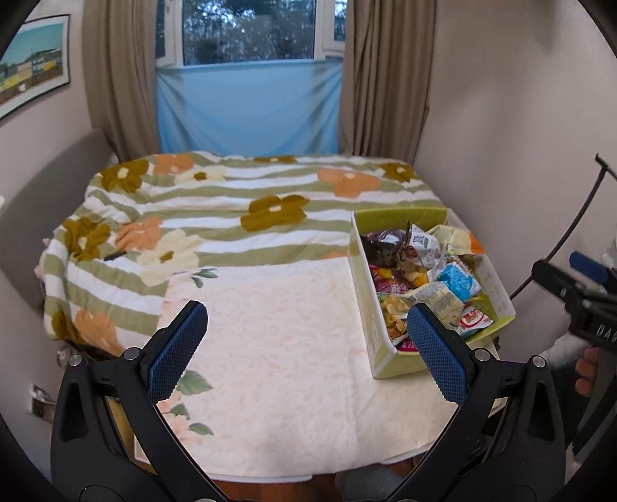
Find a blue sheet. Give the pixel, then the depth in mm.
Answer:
(249, 108), 1369 mm

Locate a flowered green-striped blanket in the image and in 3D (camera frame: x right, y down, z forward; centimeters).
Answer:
[247,201], at (-26.5, -15.2, 100.2)

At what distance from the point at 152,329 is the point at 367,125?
1.54m

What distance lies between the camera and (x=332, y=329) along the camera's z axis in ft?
1.38

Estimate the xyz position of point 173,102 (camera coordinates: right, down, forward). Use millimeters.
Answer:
(-904, -895, 1225)

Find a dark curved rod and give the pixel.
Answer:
(579, 216)

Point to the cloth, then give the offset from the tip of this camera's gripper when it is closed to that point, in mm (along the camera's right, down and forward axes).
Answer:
(278, 348), offset (-54, 163, 257)

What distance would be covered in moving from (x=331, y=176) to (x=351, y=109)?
52.7 cm

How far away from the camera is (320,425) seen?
0.932 feet

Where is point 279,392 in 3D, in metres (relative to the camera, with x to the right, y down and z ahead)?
(-0.047, 0.254, 0.326)

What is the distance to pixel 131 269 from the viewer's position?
71.0 centimetres

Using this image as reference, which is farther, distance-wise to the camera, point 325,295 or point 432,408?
point 325,295

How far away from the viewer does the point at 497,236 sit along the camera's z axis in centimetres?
82.2

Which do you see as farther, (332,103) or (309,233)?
(332,103)

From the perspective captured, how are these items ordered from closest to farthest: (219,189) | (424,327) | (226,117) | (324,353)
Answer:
(424,327)
(324,353)
(219,189)
(226,117)

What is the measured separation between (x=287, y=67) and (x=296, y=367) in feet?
5.09

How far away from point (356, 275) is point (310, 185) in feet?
2.30

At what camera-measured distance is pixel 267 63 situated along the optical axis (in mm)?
1192

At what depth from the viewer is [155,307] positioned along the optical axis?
24.62 inches

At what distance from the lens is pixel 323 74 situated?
4.186 ft

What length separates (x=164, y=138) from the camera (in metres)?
1.37

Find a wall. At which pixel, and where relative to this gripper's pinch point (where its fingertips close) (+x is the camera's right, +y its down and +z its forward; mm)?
(501, 135), offset (850, -477, 586)
